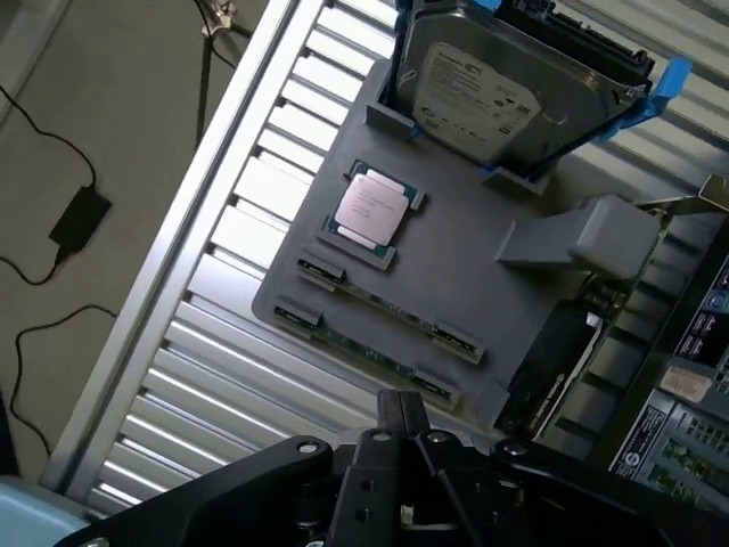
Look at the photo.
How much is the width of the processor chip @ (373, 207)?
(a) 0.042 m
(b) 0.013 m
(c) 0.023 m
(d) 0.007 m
(a) 0.042 m
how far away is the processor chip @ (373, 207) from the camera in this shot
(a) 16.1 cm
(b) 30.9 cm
(b) 30.9 cm
